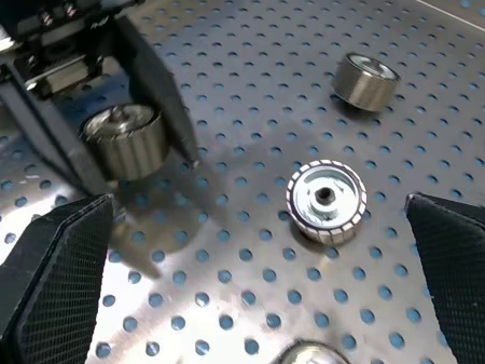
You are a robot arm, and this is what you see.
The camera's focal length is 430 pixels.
### Width across the metal roller @ (364, 83), please. Give it in cm. No need to be exact. Tell me briefly.
Side to side, the width of the metal roller @ (364, 83) is about 4cm.

### Depth reading at the metal roller @ (364, 83) (cm)? No need to be exact. Tell me briefly.
The depth of the metal roller @ (364, 83) is 25cm.

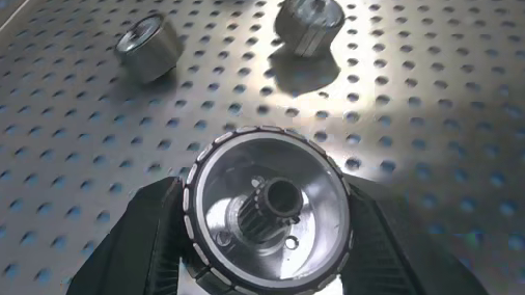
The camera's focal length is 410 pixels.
### Depth reading at the metal roller @ (150, 49) (cm)? No need to be exact. Tell me briefly.
The depth of the metal roller @ (150, 49) is 23cm.

